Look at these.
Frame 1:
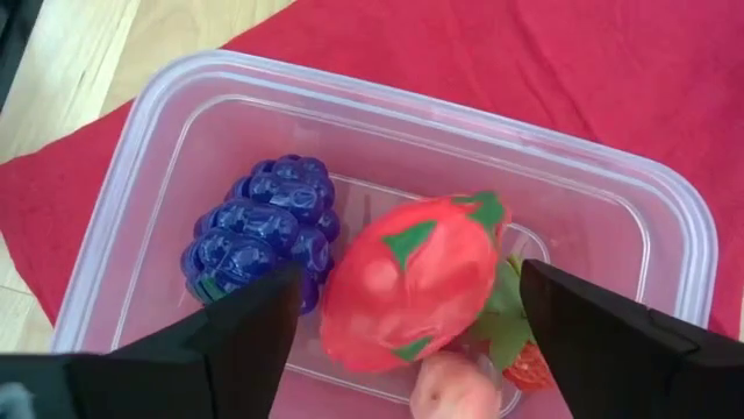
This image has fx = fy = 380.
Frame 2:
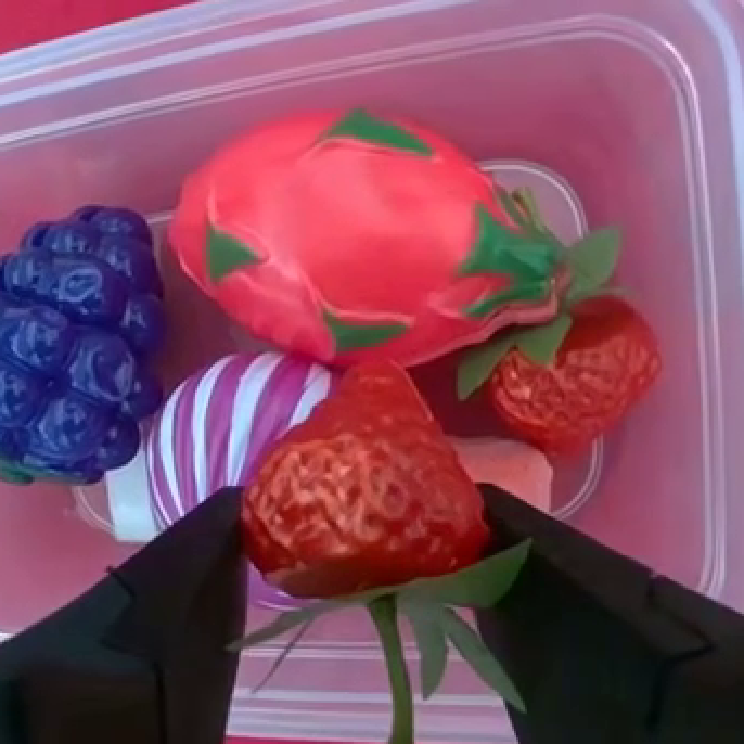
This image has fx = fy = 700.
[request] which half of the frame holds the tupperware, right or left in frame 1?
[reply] left
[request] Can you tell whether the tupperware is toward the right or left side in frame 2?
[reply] right
